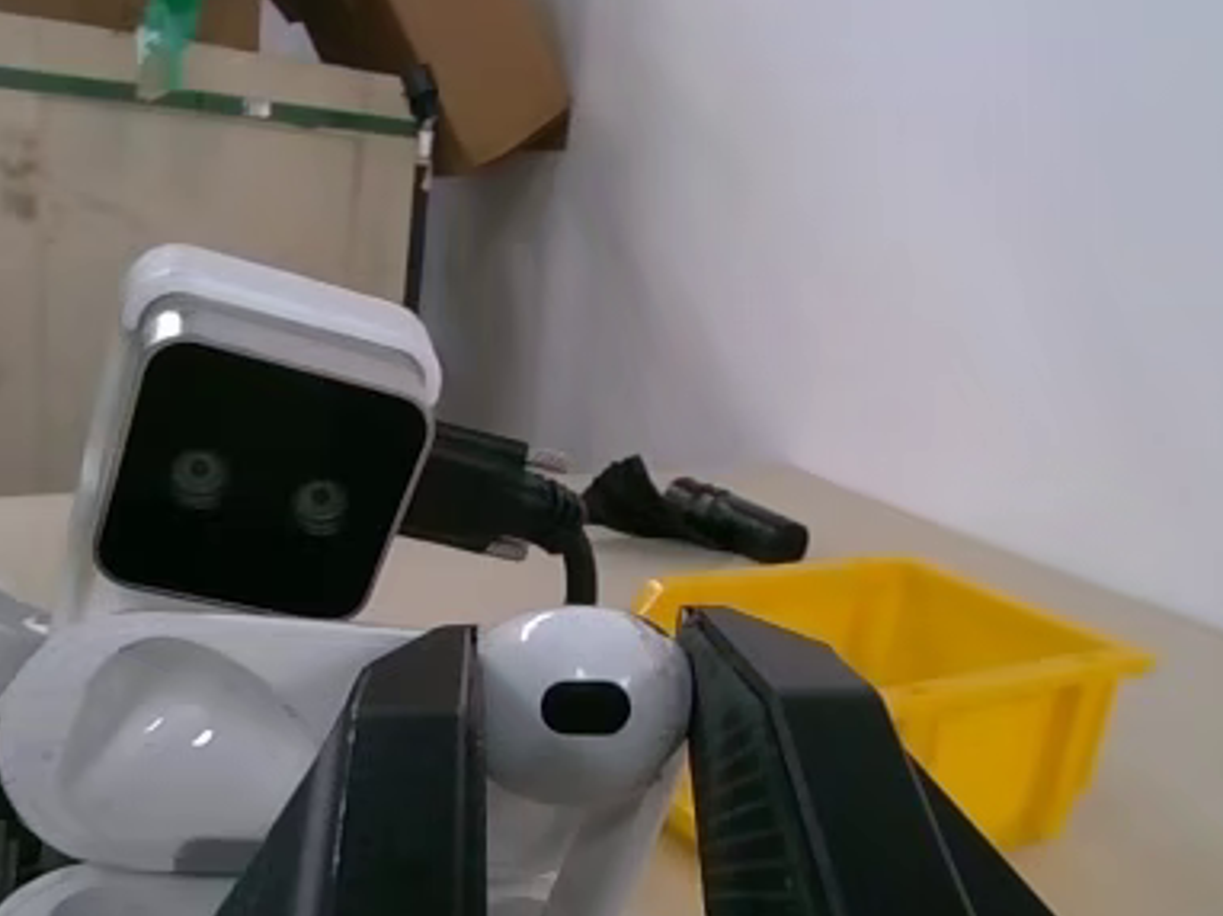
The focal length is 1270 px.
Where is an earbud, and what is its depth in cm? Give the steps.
Position in the image: (587, 690)
Endpoints: (582, 608), (592, 803)
Size in the image = sqrt((592 - 582)^2 + (803 - 608)^2) = 195 px
Physical size: about 1.5 cm
Depth = focal length * physical size / size in the image = 1270 * 1.5 / 195 = 9.8 cm
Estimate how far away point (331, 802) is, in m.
0.070
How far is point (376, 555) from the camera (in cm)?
18.7
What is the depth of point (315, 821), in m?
0.070
